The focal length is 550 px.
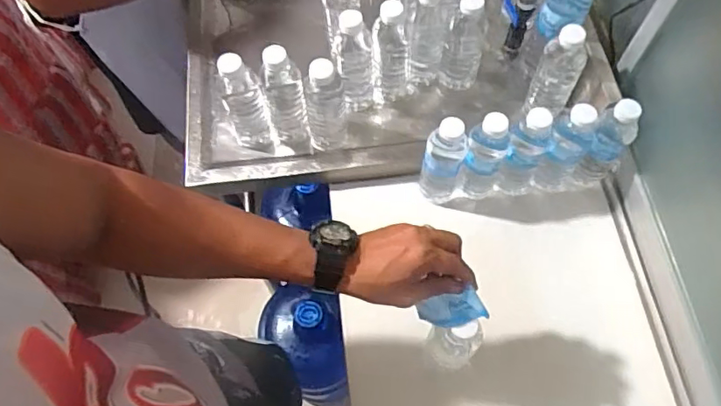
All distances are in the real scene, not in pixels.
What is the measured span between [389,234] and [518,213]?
1.144 ft

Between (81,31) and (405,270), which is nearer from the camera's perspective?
(405,270)

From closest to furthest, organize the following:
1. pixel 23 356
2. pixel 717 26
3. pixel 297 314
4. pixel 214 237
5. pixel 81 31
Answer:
pixel 23 356 < pixel 214 237 < pixel 717 26 < pixel 81 31 < pixel 297 314

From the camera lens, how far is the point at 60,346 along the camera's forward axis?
1.043 feet

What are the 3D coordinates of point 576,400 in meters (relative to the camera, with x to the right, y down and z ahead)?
(0.285, 0.261, 0.729)

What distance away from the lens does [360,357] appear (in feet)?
2.450

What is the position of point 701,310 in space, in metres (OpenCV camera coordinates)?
(0.525, 0.165, 0.849)

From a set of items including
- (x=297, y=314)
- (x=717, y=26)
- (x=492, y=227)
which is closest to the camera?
(x=717, y=26)

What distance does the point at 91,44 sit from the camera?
1044 millimetres

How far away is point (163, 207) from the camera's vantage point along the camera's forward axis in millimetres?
514

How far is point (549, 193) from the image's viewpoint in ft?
2.809

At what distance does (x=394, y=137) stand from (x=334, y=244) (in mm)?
345

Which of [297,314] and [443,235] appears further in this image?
[297,314]

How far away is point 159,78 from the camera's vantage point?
3.695ft

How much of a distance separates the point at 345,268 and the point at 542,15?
1.635ft

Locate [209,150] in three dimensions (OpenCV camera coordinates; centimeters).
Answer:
(-23.4, -8.2, 85.4)

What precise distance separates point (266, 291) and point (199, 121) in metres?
0.604

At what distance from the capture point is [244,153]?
0.857 m

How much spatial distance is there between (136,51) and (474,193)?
716mm

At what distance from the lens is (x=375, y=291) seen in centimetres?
56.6

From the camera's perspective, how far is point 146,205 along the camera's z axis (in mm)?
500

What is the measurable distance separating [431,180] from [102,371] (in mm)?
550

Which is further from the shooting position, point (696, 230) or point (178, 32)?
point (178, 32)
